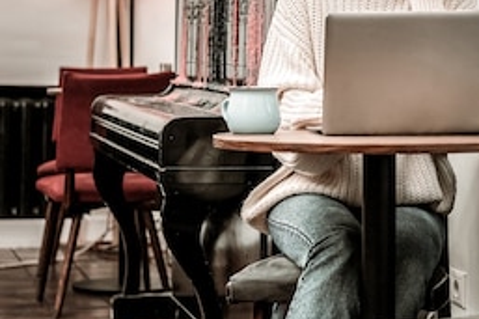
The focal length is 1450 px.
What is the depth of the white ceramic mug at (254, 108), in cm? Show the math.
Edge pixels: (221, 110), (279, 110)
Real size ~ 12.1 cm
Size in pixels = 279 - 221 = 58 px
Depth = focal length * real size / size in pixels = 1450 * 12.1 / 58 = 302.5 cm
